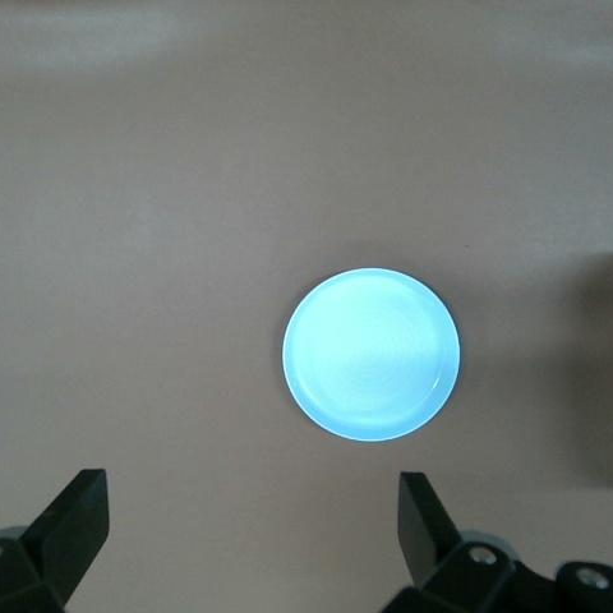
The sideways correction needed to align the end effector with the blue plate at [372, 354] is one hundred five millimetres to the right.
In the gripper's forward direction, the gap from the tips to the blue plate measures three hundred sixty-eight millimetres.
